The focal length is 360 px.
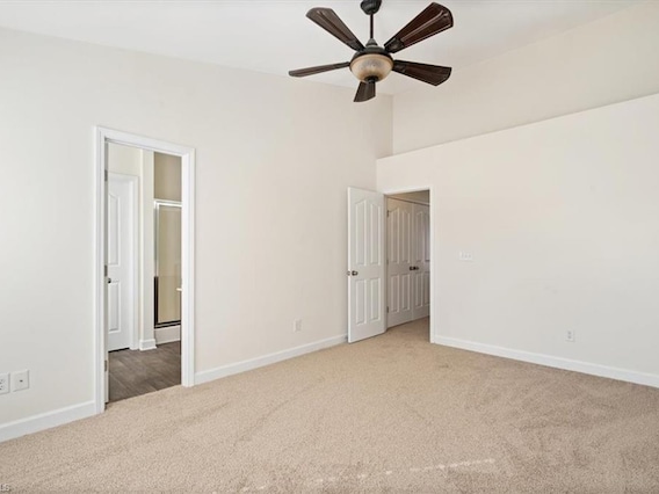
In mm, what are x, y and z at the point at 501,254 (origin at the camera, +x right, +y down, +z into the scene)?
(1938, 85, 4081)

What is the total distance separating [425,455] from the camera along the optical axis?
2148 mm

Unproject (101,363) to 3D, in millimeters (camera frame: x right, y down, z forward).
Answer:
(-1720, 881, 2761)

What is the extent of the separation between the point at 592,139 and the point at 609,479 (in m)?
2.94

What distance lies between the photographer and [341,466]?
2.05 metres

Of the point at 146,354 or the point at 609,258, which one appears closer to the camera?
the point at 609,258

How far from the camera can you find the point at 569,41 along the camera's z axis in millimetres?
3928

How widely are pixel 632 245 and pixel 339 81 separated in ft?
11.5

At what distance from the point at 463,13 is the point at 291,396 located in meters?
3.68

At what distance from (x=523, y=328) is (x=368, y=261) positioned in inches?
77.4

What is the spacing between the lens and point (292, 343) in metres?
4.10

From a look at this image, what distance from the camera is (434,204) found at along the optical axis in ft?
15.2

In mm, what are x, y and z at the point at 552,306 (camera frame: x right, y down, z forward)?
(2295, 614, 3725)

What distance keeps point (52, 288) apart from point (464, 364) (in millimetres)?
3683

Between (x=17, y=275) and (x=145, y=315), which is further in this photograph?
(x=145, y=315)

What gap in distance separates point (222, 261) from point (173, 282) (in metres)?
2.06

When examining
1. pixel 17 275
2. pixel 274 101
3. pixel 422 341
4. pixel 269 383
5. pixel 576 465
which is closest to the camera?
pixel 576 465

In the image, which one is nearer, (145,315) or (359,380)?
(359,380)

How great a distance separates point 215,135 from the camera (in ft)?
11.3

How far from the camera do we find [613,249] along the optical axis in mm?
3375

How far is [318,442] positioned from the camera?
231 cm

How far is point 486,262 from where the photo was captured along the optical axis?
4.19 metres

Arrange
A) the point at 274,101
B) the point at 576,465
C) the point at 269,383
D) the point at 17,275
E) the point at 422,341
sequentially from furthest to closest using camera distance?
the point at 422,341, the point at 274,101, the point at 269,383, the point at 17,275, the point at 576,465
